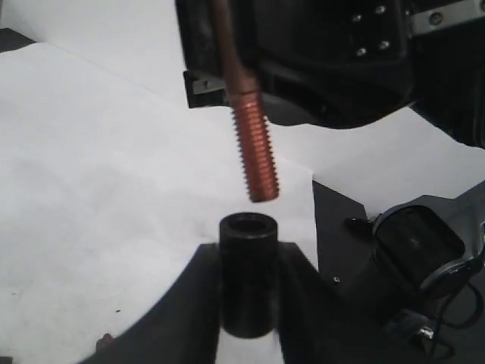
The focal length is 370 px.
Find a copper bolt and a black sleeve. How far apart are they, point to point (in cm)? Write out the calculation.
Copper bolt: pixel (254, 152), depth ~ 10.7 cm
Black sleeve: pixel (249, 274), depth ~ 10.2 cm
Offset in the image plane ~ 3.4 cm
Depth offset = 10.7 - 10.2 = 0.5 cm
Total distance = sqrt(offset in the image plane**2 + depth offset**2) = sqrt(3.4**2 + 0.5**2) = 3.4 cm
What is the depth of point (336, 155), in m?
0.684
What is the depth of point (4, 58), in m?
0.609
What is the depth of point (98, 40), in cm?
70.0
